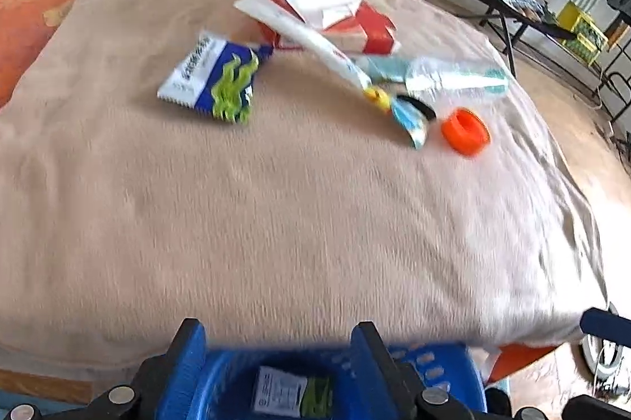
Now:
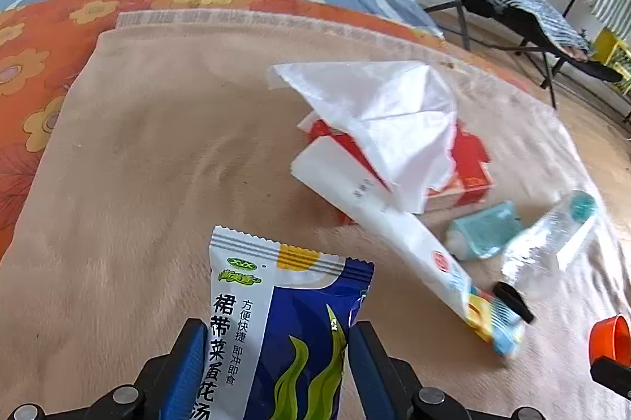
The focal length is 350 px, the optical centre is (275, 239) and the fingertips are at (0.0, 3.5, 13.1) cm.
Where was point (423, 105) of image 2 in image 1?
out of view
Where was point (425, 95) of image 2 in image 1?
out of view
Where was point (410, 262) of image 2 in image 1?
[312, 50]
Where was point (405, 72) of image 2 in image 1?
out of view
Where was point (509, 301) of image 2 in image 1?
[411, 102]
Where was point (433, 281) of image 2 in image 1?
[332, 62]
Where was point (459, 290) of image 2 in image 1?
[355, 72]
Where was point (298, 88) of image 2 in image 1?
out of view
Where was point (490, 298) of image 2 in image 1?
[391, 95]
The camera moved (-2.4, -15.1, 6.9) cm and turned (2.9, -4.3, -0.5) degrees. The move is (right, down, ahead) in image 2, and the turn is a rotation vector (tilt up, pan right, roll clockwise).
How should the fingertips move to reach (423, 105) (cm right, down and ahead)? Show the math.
In image 1: out of view, so can't triangulate
Depth: about 22.2 cm
Right of the camera: about 10.7 cm
Down from the camera: about -9.7 cm
Offset = (right, down, depth) - fingertips = (10.7, -9.7, 22.2) - (0.0, 3.5, 13.1) = (10.7, -13.2, 9.1) cm
Is that point where the fingertips would close? no
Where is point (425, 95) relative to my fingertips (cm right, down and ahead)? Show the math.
In image 1: out of view, so can't triangulate
Depth: about 22.5 cm
Right of the camera: about 11.1 cm
Down from the camera: about -10.7 cm
Offset = (right, down, depth) - fingertips = (11.1, -10.7, 22.5) - (0.0, 3.5, 13.1) = (11.1, -14.2, 9.4) cm
Is that point where the fingertips would close? no
